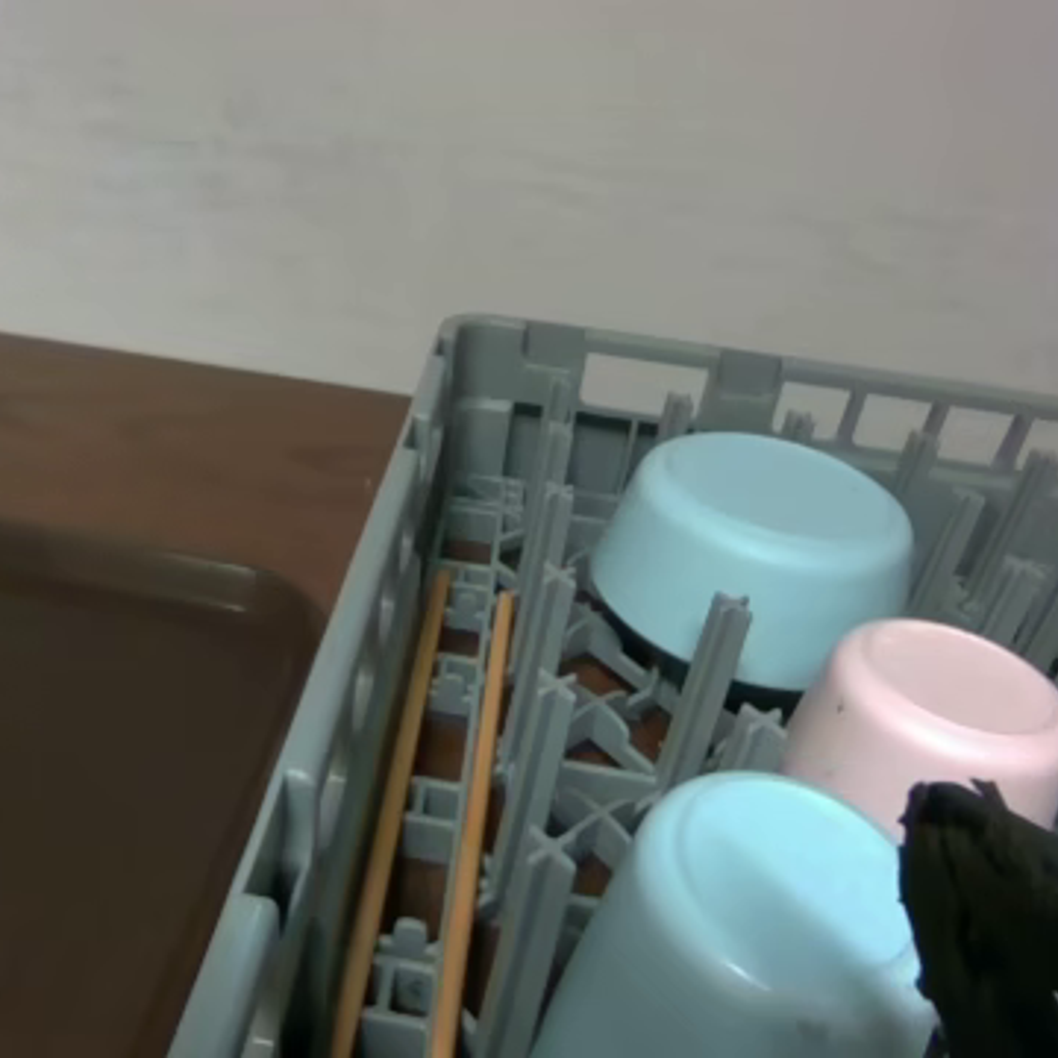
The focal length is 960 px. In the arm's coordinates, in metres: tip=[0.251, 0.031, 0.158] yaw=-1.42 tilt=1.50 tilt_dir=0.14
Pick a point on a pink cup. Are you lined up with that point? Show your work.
Pink cup: pixel (927, 709)
Spot straight below the gripper: below the picture
Error right in the picture ≈ 0.126 m
Error up in the picture ≈ 0.108 m
Picture right, in the arm's axes = (cos(yaw), sin(yaw)) = (cos(-1.42), sin(-1.42)) = (0.150, -0.989)
Picture up, in the arm's axes = (-sin(yaw), cos(yaw)) = (0.989, 0.150)
Move = error right × picture right + error up × picture up = 0.126 × (0.150, -0.989) + 0.108 × (0.989, 0.150) = (0.126, -0.108) m
Target = tip + move = (0.251, 0.031) + (0.126, -0.108) = (0.377, -0.077) m
Length of the move = √(0.126² + (-0.108)²) = 0.166 m
Lined up (within 0.02 m)? 0.166 ≥ 0.02, so no
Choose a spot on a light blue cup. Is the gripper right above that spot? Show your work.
Light blue cup: pixel (756, 518)
Spot straight below the gripper: below the picture
Error right in the picture ≈ 0.121 m
Error up in the picture ≈ 0.218 m
Picture right, in the arm's axes = (cos(yaw), sin(yaw)) = (cos(-1.42), sin(-1.42)) = (0.150, -0.989)
Picture up, in the arm's axes = (-sin(yaw), cos(yaw)) = (0.989, 0.150)
Move = error right × picture right + error up × picture up = 0.121 × (0.150, -0.989) + 0.218 × (0.989, 0.150) = (0.234, -0.087) m
Target = tip + move = (0.251, 0.031) + (0.234, -0.087) = (0.485, -0.056) m
Length of the move = √(0.234² + (-0.087)²) = 0.250 m
Lined up (within 0.02 m)? 0.250 ≥ 0.02, so no
